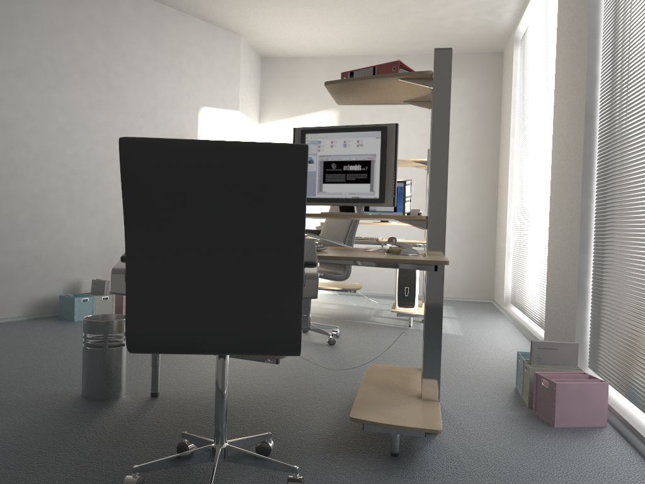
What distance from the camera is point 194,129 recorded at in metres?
5.92

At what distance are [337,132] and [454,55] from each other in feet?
15.6

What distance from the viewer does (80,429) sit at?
87.0 inches

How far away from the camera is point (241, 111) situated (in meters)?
6.51

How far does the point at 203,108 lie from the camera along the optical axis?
6.00 meters

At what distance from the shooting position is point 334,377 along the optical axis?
3.09 metres

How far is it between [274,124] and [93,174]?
2.74 m

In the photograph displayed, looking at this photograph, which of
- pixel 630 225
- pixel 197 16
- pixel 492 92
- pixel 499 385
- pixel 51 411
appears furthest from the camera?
pixel 492 92

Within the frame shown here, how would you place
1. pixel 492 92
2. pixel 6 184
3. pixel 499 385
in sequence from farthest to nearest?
1. pixel 492 92
2. pixel 6 184
3. pixel 499 385

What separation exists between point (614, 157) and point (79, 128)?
420 cm

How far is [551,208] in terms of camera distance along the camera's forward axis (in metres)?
3.89

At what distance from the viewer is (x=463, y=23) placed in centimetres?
578

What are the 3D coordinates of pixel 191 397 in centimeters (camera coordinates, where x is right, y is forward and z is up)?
(-62, 266, -74)

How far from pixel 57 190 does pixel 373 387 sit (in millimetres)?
3569

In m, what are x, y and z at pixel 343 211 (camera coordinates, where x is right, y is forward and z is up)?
(0.10, 2.71, 0.15)

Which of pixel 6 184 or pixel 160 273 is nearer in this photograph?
pixel 160 273

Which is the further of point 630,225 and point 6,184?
point 6,184

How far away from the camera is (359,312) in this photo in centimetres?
552

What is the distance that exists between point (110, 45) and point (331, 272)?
299 centimetres

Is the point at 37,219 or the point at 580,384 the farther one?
the point at 37,219

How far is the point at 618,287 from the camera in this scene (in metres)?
2.73

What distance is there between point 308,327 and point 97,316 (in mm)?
1416

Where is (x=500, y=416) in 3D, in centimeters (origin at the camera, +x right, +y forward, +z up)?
(81, 253, -79)
